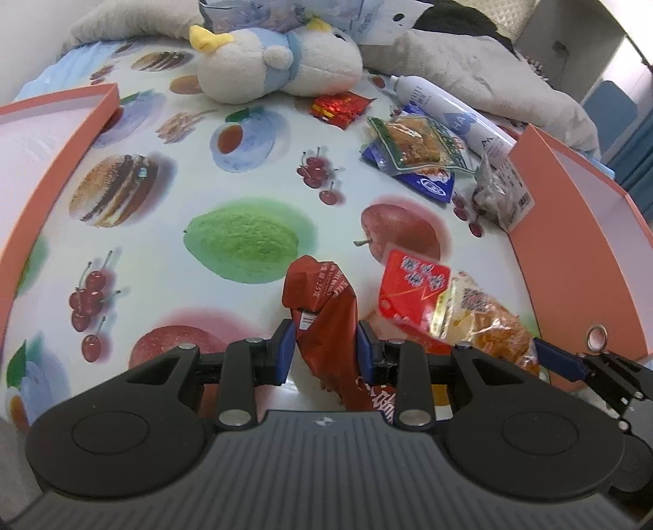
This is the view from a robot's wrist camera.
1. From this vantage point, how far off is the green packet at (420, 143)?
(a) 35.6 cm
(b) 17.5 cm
a
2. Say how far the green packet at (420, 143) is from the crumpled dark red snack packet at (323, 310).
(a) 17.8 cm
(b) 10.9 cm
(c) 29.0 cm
c
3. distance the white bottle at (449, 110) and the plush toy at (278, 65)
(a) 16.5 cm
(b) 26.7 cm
b
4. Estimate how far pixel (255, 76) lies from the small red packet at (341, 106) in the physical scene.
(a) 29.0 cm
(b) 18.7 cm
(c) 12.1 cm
c
